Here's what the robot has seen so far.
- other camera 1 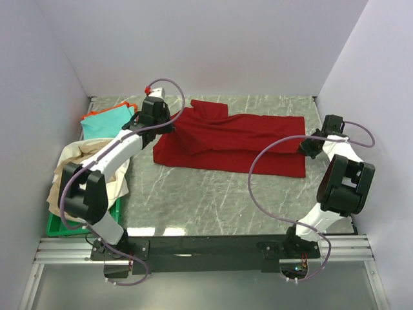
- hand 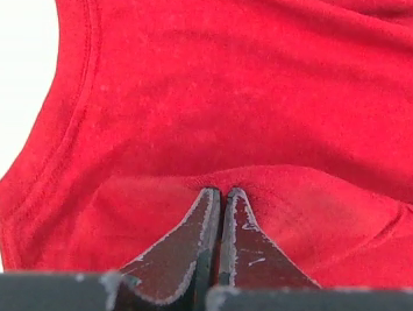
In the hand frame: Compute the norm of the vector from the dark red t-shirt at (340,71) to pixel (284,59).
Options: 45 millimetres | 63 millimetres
45 millimetres
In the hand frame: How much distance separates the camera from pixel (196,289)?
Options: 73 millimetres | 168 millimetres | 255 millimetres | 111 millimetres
73 millimetres
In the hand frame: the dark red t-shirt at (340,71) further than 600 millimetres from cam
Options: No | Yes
No
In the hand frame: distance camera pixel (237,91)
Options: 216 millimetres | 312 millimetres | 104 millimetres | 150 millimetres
312 millimetres
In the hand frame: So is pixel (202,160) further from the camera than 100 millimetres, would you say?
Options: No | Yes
Yes
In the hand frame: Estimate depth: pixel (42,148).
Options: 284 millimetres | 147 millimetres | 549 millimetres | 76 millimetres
284 millimetres
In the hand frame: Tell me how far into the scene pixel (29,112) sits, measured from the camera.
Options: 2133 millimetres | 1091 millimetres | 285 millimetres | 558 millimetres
285 millimetres
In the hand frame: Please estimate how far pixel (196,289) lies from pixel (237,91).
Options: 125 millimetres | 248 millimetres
248 millimetres
